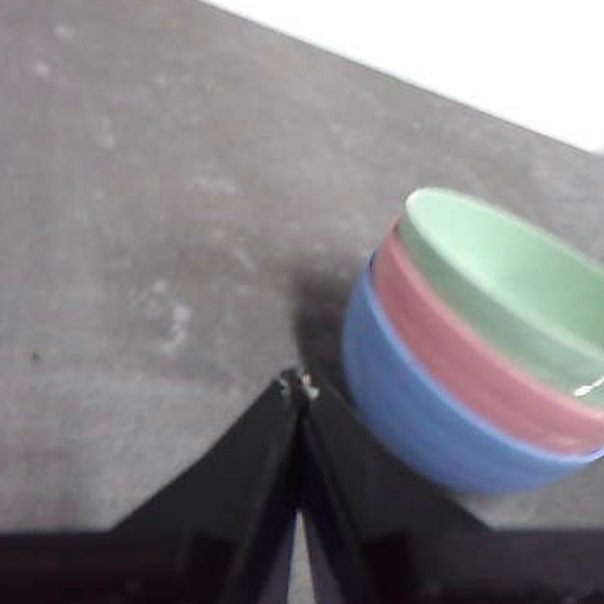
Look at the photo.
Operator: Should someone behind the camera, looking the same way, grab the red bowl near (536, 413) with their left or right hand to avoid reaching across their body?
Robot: right
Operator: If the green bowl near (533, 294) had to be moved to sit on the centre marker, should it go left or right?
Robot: left
